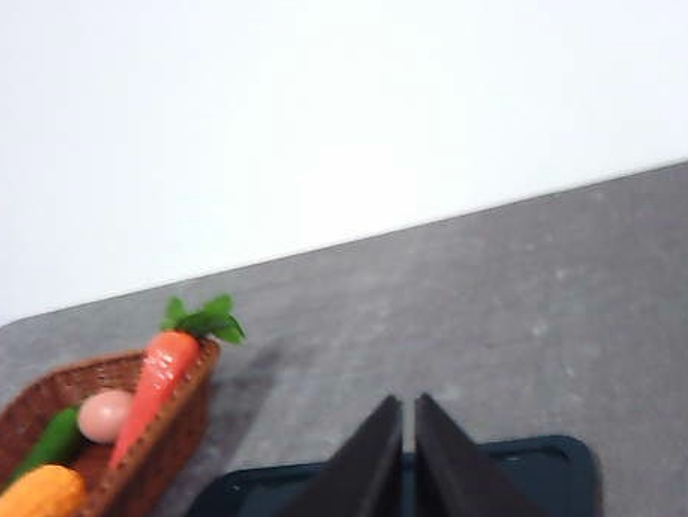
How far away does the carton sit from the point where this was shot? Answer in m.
I don't see a carton.
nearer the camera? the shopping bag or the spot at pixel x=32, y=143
I can't find the shopping bag in this picture.
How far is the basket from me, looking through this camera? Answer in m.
Roughly 0.469 m.
